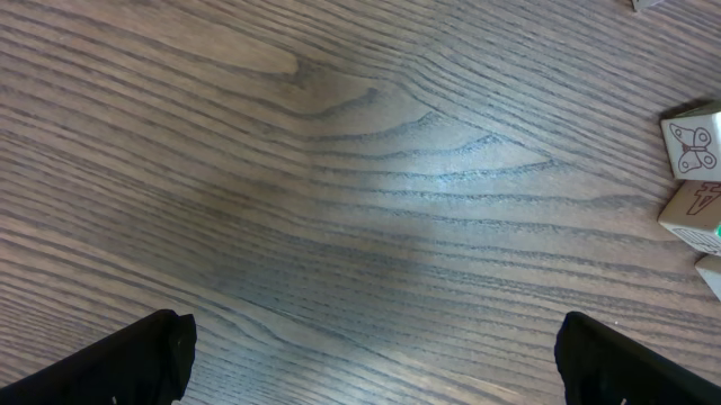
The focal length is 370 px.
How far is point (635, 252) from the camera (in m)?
0.187
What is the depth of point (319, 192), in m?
0.181
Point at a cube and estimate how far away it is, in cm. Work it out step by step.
Location: (692, 129)
Edges: (691, 110), (691, 179)
Span in pixels = 179 - 110 = 69 px
Real span ≈ 3.2 cm
Distance = focal length * real span / span in pixels = 370 * 3.2 / 69 = 17.2 cm
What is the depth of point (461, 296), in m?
0.188
